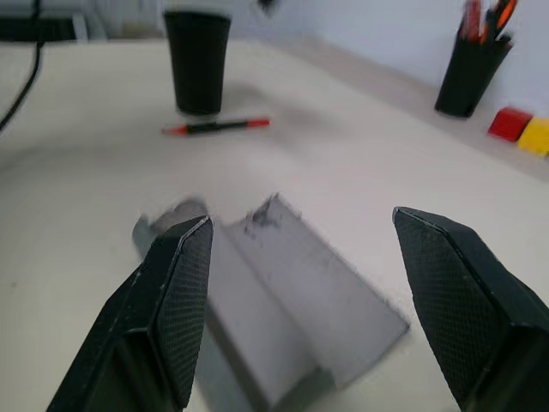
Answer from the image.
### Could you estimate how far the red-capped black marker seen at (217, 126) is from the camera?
417 millimeters.

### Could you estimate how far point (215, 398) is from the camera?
167 millimeters.

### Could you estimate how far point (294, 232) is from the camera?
284 millimeters.

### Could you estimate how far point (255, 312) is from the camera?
210 millimeters.

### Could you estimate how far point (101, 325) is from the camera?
60 millimeters.

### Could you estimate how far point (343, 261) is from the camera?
263 millimeters.

